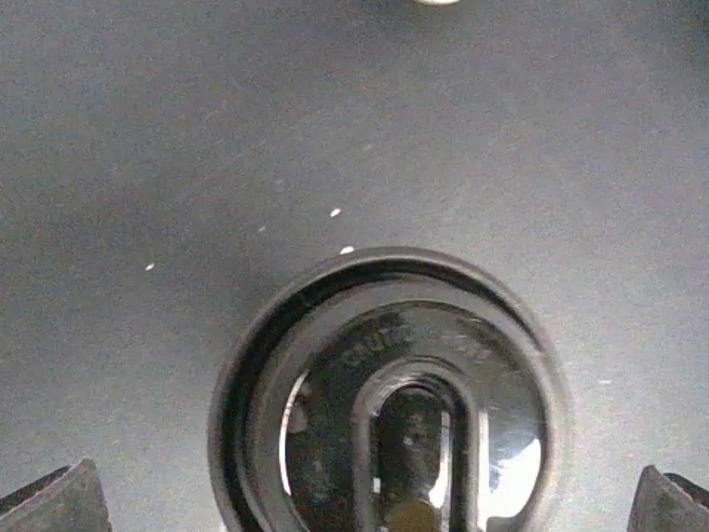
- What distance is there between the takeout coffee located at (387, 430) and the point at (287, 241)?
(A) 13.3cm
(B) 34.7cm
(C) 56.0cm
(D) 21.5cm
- (A)
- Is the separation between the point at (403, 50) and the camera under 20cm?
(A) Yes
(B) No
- (B)
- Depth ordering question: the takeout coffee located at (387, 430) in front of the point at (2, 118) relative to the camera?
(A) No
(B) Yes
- (B)
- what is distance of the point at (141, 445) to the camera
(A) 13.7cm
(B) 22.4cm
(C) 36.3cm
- (B)
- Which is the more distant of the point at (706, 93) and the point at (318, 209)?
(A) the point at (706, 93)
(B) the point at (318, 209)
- (A)
